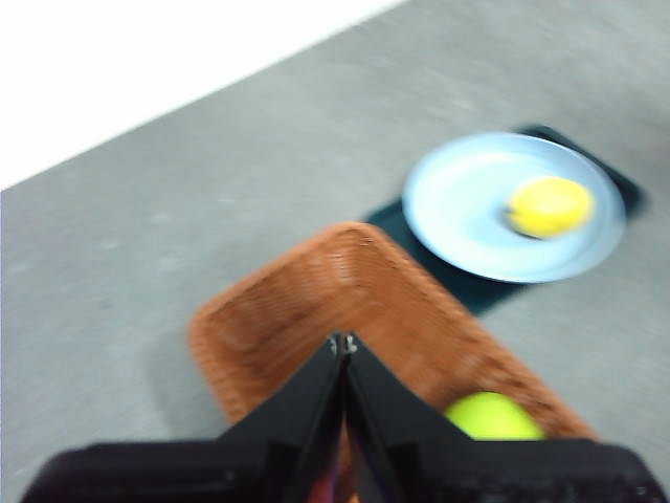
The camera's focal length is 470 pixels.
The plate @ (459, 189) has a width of 22.6 cm.
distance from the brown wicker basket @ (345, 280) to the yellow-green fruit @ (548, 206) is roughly 20.2 cm
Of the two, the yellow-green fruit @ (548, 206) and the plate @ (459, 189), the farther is the plate.
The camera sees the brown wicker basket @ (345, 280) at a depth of 47.5 cm.
